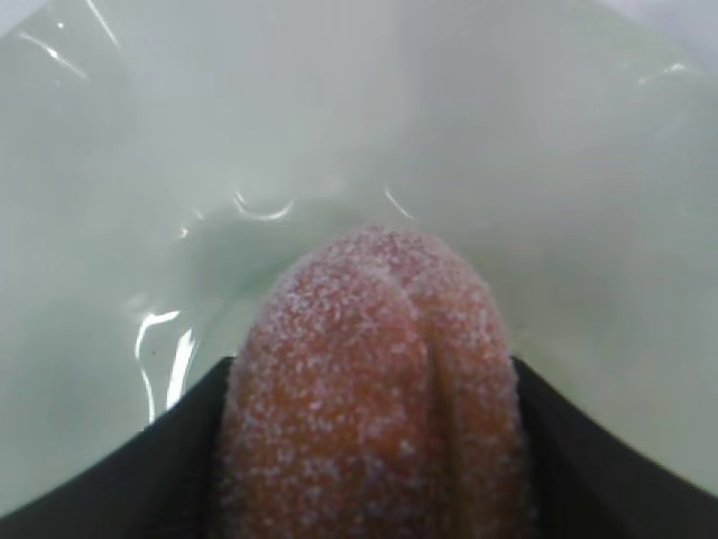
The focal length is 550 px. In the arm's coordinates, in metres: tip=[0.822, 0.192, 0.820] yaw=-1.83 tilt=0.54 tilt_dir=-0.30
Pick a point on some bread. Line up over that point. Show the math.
Bread: at (370, 393)
Spot straight below the gripper: (370, 396)
Error right in the image ≈ -0.001 m
Error up in the image ≈ 0.004 m
Image right, in the arm's axes = (cos(yaw), sin(yaw)) = (cos(-1.83), sin(-1.83)) = (-0.256, -0.967)
Image up, in the arm's axes = (-sin(yaw), cos(yaw)) = (0.967, -0.256)
Move = error right × image right + error up × image up = -0.001 × (-0.256, -0.967) + 0.004 × (0.967, -0.256) = (0.004, 0.000) m
Goal = tip + move = (0.822, 0.192) + (0.004, 0.000) = (0.826, 0.192) m
Length of the move = √(0.004² + 0.000²) = 0.004 m
Lined up to begin with (within 0.02 m)? 0.004 < 0.02, so yes
